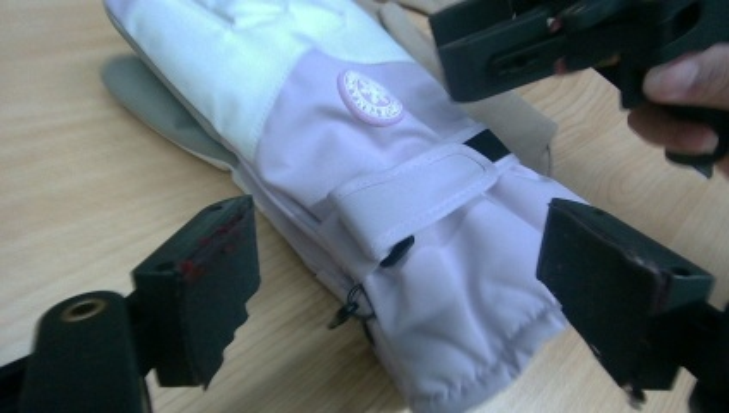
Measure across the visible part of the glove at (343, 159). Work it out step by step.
Physical span: about 10.3 cm
Opposite edges: (272, 223), (434, 81)
Span in pixels = sqrt((434 - 272)^2 + (223 - 81)^2) = 215 px
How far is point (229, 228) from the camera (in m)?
0.082
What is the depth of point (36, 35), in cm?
21.5
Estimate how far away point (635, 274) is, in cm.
6.9
